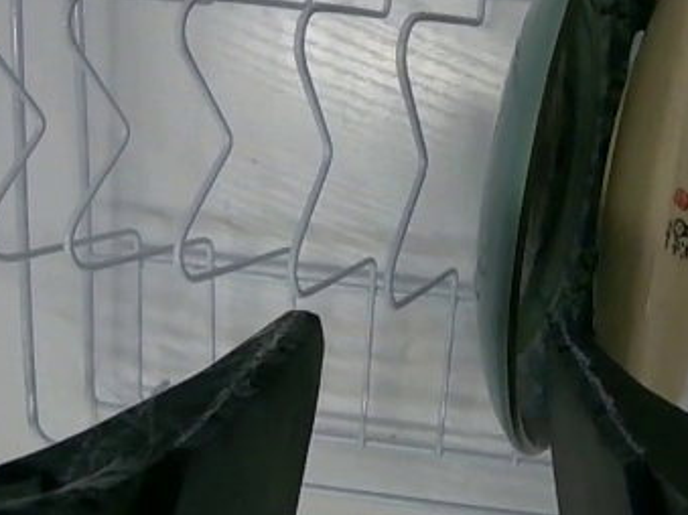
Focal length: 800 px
Query: What's the depth to the spot @ (567, 159)? Roughly is fine.
Result: 15cm.
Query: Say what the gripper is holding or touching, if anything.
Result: The right finger appears to be touching the greenish dish, but nothing is clearly gripped between the two fingers.
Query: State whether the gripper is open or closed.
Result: The gripper is open.
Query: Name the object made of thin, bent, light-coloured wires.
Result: A wire dish rack
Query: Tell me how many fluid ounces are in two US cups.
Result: There are 16 US fluid ounces in two US cups.
